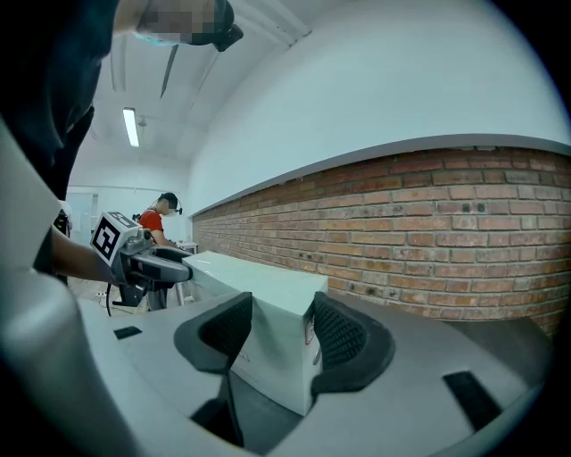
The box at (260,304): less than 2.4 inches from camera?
Nope
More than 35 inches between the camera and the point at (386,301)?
Nope
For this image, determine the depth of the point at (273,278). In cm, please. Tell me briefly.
Seen from the camera, the point at (273,278) lies at a depth of 11.3 centimeters.
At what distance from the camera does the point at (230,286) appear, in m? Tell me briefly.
From the viewpoint of this photo, the point at (230,286) is 0.108 meters away.
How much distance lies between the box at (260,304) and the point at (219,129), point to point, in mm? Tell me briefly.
From the box at (260,304) to the point at (219,129) it is 2286 millimeters.
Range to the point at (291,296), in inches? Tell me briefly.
The point at (291,296) has a depth from the camera of 3.8 inches.
